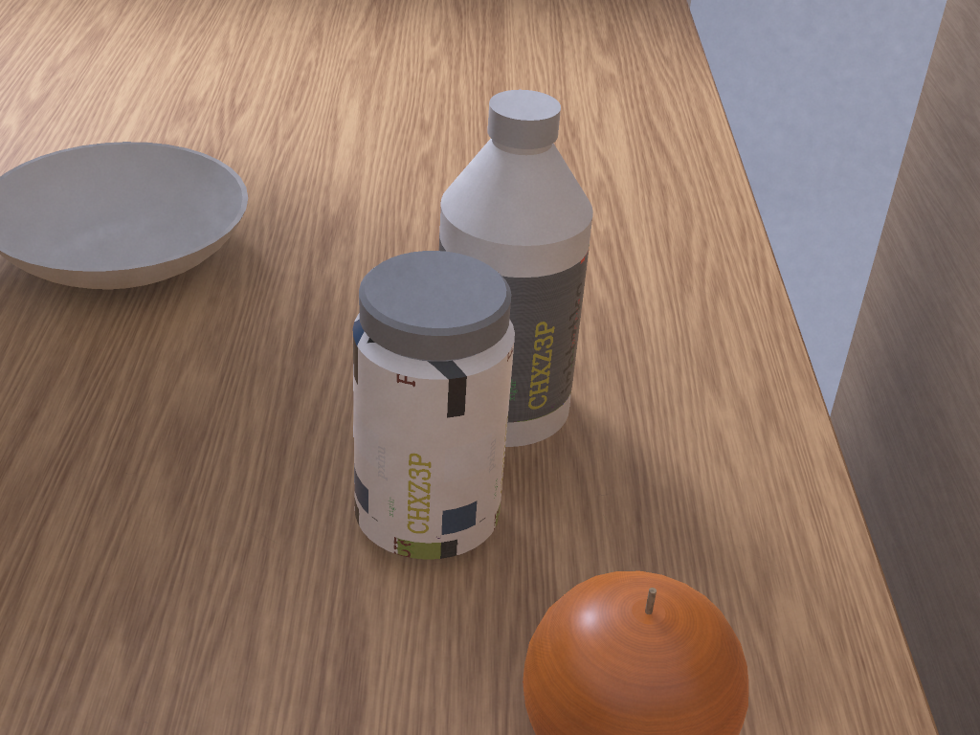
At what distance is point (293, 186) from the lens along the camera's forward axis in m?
0.78

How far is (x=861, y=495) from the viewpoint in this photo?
128.9 centimetres

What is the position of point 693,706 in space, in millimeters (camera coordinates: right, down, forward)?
(65, 108, 398)

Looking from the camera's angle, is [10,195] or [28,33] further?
[28,33]

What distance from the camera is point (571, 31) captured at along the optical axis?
3.327 feet

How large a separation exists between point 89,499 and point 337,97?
0.43 meters

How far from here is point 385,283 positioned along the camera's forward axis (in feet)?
1.56

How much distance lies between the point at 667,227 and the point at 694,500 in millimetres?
247

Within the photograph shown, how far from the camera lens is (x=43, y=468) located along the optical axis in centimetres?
55.8

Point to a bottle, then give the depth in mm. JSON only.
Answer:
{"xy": [531, 248], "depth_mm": 524}

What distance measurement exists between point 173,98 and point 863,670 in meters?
0.61

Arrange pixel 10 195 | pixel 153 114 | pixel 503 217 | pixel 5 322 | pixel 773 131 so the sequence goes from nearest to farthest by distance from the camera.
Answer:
pixel 503 217
pixel 5 322
pixel 10 195
pixel 153 114
pixel 773 131

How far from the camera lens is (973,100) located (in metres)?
1.05

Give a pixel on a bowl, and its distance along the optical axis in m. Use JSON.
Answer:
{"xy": [118, 213], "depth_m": 0.732}

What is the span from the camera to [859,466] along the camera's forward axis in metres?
1.30

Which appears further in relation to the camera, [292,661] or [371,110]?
[371,110]

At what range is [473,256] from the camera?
532 mm

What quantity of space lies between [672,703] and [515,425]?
206 millimetres

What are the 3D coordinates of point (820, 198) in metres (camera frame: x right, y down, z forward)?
(0.686, -0.351, 2.588)
